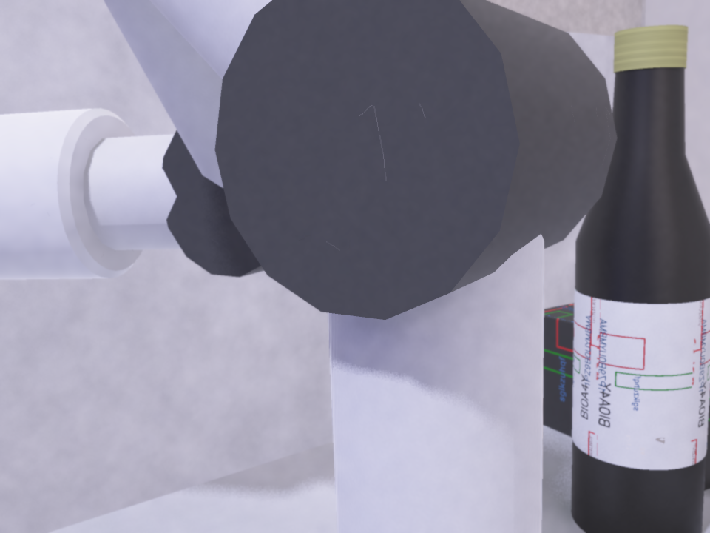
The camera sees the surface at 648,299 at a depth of 306 millimeters.
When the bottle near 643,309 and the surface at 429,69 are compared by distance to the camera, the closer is the surface at 429,69.
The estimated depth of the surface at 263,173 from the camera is 133 millimeters.
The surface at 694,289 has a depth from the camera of 306 millimeters.
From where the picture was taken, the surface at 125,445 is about 685 millimeters away.
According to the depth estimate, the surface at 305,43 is 124 millimeters from the camera.
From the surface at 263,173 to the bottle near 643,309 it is 226 millimeters.
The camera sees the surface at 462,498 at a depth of 138 millimeters.
